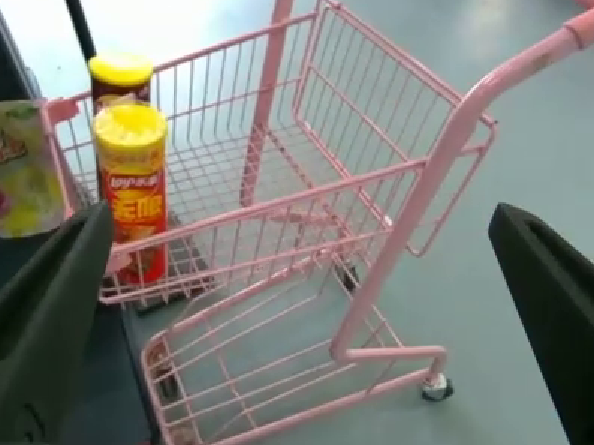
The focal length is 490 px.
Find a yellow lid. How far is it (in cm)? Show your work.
Pixel: (118, 69)
Endpoints: (90, 70), (151, 70)
Size in the image = 151 - 90 = 61 px
Real size ≈ 6.5 cm
Distance = focal length * real size / size in the image = 490 * 6.5 / 61 = 52.2 cm
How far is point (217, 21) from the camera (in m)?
2.349
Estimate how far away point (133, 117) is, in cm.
46.2
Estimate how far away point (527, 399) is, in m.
1.167
